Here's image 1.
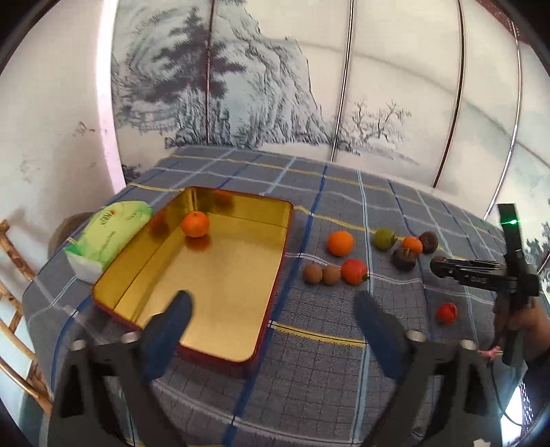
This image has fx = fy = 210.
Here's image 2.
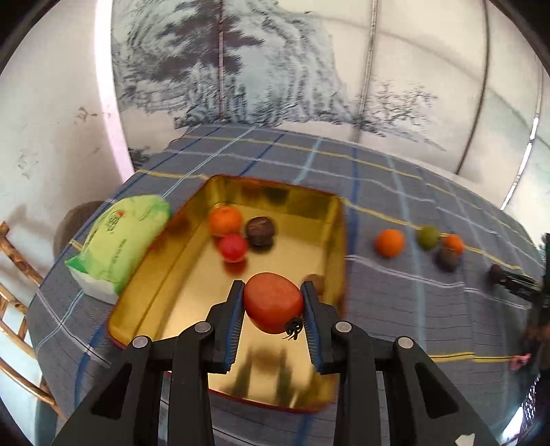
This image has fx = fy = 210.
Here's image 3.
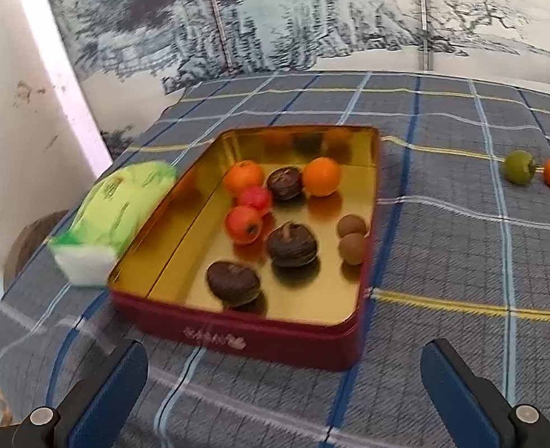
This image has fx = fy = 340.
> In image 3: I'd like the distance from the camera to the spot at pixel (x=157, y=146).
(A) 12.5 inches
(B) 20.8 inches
(B)
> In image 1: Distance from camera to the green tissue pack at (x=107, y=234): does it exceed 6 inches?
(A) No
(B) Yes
(B)
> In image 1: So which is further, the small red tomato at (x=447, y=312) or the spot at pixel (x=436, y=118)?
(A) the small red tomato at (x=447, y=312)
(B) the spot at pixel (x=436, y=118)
(B)
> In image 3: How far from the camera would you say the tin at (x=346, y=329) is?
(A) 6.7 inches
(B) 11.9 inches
(A)
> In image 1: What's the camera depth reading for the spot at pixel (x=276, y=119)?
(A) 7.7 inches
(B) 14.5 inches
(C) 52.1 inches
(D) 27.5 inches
(D)
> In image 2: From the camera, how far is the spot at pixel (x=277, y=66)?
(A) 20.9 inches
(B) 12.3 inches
(A)
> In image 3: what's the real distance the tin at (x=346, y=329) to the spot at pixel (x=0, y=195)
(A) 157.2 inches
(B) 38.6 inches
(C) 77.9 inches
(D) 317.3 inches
(B)
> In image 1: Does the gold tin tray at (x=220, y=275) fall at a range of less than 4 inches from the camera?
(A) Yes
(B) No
(B)
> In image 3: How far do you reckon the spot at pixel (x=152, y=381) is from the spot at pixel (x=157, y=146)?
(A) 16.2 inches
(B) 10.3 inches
(A)
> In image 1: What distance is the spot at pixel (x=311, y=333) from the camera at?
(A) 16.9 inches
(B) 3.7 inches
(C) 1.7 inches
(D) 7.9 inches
(D)
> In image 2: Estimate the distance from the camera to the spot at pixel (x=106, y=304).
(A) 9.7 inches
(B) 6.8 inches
(B)
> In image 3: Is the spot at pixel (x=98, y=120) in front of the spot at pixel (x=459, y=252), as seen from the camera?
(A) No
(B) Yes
(A)
